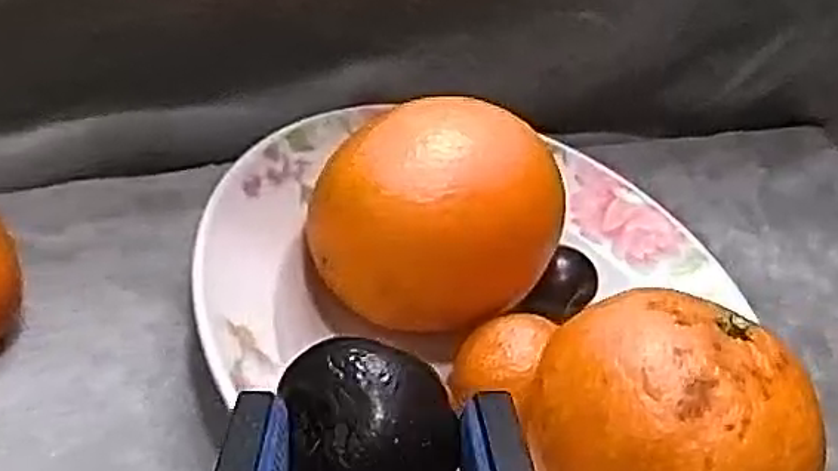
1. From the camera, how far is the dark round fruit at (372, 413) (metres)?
About 0.116 metres.
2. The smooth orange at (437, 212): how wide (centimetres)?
The smooth orange at (437, 212): about 7.1 centimetres.
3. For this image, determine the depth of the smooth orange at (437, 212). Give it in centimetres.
Depth: 22.7 centimetres.
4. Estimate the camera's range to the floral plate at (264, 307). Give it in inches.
That's 9.2 inches.
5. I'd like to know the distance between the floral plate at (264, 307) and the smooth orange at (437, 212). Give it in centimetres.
That's roughly 5.1 centimetres.
